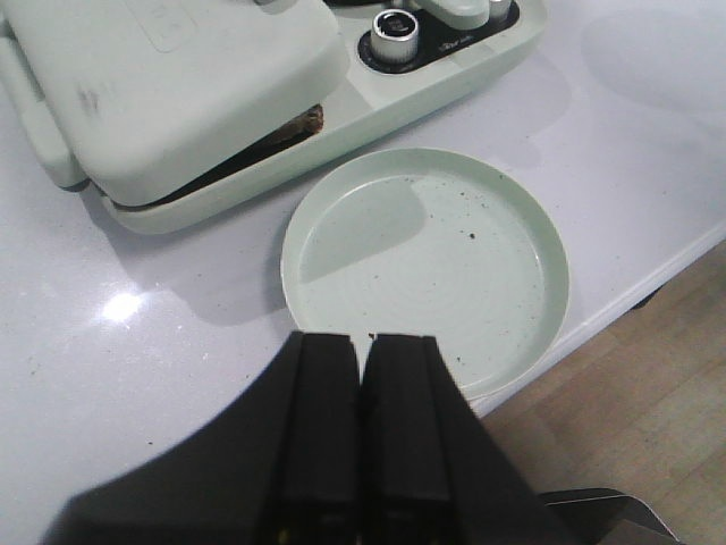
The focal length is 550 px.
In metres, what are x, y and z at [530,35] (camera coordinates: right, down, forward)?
(0.122, -0.155, 0.411)

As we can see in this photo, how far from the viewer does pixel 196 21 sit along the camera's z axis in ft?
1.045

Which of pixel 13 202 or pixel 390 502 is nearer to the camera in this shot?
pixel 390 502

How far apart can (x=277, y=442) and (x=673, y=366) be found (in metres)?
1.226

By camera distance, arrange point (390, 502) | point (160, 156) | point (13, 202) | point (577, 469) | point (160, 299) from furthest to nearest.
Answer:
point (577, 469), point (13, 202), point (160, 299), point (160, 156), point (390, 502)

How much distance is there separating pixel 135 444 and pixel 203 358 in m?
0.059

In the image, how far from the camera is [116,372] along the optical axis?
336mm

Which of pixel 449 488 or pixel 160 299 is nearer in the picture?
pixel 449 488

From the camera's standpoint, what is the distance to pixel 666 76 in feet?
1.554

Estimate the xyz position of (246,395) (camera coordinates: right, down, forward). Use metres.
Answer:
(-0.019, 0.024, 0.089)

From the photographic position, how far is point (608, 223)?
1.313ft

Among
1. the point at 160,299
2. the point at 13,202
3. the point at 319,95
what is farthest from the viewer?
the point at 13,202

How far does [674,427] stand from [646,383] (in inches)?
3.54

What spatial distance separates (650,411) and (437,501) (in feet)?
3.820

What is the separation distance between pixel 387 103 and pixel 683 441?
99.2cm

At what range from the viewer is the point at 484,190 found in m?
0.403

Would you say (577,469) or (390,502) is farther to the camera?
(577,469)

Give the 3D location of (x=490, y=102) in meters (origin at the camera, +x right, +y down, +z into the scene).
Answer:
(0.103, -0.118, 0.456)

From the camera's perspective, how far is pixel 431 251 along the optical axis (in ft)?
1.244

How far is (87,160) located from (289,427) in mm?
261

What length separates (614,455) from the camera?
1026 millimetres

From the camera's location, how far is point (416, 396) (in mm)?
92

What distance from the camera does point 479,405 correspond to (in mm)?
332
